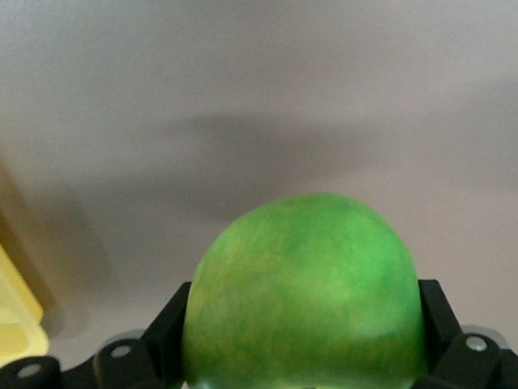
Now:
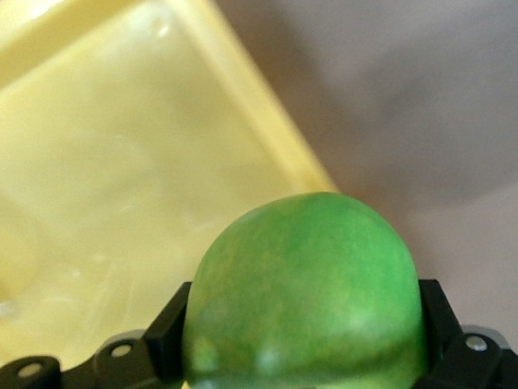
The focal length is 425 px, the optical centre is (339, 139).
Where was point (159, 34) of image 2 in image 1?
out of view
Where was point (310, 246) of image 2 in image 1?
moved
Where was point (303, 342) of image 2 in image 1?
moved
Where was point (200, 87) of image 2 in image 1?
out of view
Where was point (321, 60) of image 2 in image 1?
[9, 158]
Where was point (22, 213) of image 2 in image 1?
out of view
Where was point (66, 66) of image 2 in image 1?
out of view
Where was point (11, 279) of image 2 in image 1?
out of view
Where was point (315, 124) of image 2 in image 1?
[4, 194]
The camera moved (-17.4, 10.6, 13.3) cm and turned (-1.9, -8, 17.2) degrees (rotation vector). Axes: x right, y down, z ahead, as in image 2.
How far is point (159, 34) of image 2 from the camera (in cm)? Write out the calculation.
Same point in image 1: out of view, so can't triangulate
Depth: about 19.4 cm
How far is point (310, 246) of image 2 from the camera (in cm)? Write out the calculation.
Same point in image 1: it moved, so can't triangulate
Depth: about 12.4 cm
